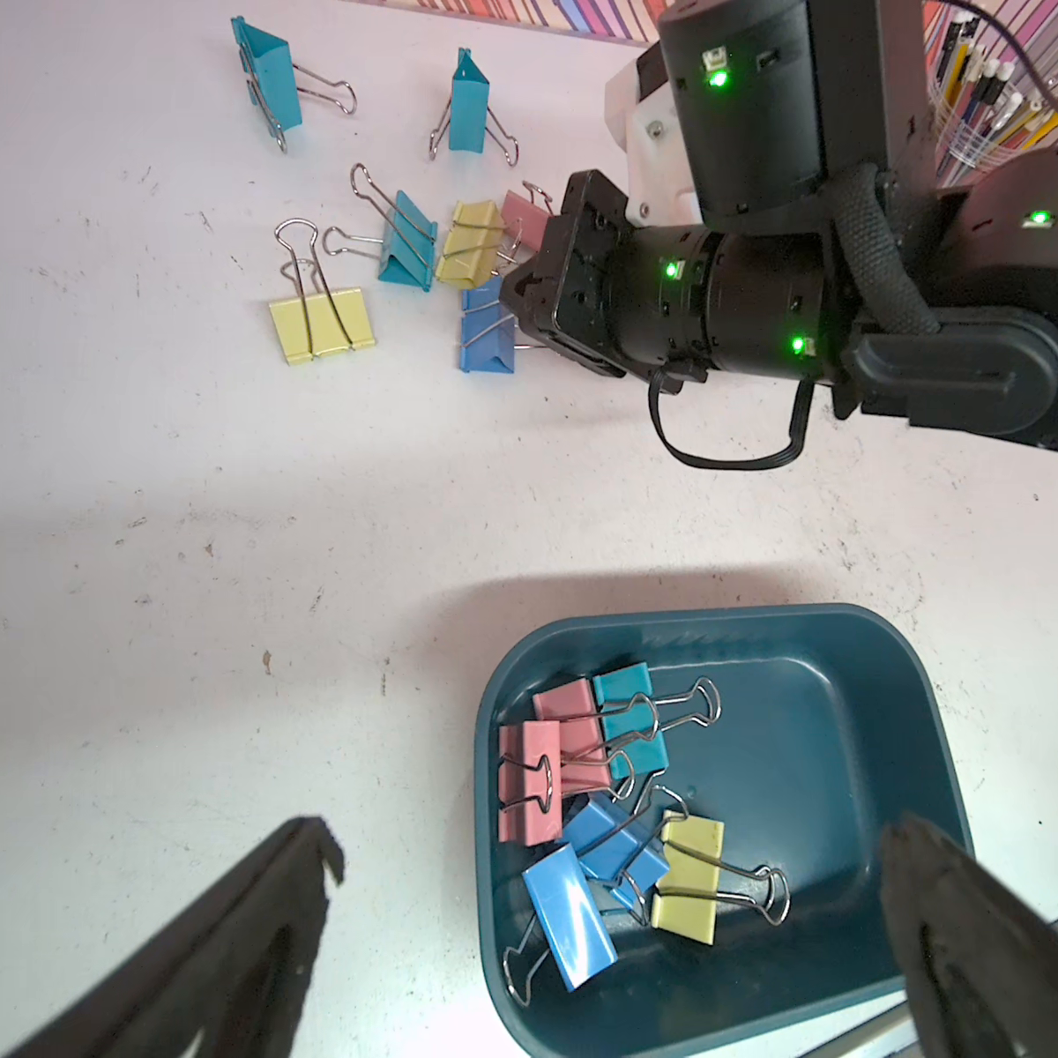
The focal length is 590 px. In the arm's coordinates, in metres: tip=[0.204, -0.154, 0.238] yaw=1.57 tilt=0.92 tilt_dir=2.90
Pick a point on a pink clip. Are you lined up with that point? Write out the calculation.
Pink clip: at (531, 755)
Going straight down, the gripper lands at: (483, 821)
Offset right in the image ≈ 0.024 m
Offset up in the image ≈ 0.025 m
Image right, in the arm's axes = (cos(yaw), sin(yaw)) = (cos(1.57), sin(1.57)) = (0.001, 1.000)
Image up, in the arm's axes = (-sin(yaw), cos(yaw)) = (-1.000, 0.001)
Move = offset right × image right + offset up × image up = 0.024 × (0.001, 1.000) + 0.025 × (-1.000, 0.001) = (-0.025, 0.024) m
Target = tip + move = (0.204, -0.154) + (-0.025, 0.024) = (0.179, -0.130) m
Length of the move = √((-0.025)² + 0.024²) = 0.035 m
Lined up (within 0.02 m)? 0.035 ≥ 0.02, so no
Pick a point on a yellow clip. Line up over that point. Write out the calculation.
Yellow clip: at (683, 916)
Going straight down, the gripper lands at: (483, 821)
Offset right in the image ≈ 0.106 m
Offset up in the image ≈ -0.043 m
Image right, in the arm's axes = (cos(yaw), sin(yaw)) = (cos(1.57), sin(1.57)) = (0.001, 1.000)
Image up, in the arm's axes = (-sin(yaw), cos(yaw)) = (-1.000, 0.001)
Move = offset right × image right + offset up × image up = 0.106 × (0.001, 1.000) + (-0.043) × (-1.000, 0.001) = (0.043, 0.106) m
Target = tip + move = (0.204, -0.154) + (0.043, 0.106) = (0.247, -0.048) m
Length of the move = √(0.043² + 0.106²) = 0.114 m
Lined up before the move (within 0.02 m)? 0.114 ≥ 0.02, so no
